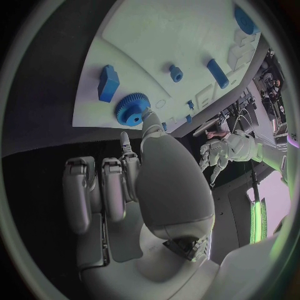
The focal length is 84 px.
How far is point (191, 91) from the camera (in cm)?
15.9
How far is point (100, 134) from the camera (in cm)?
17.2
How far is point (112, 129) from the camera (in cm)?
17.8
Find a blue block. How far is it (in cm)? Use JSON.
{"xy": [107, 83], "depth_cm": 5.9}
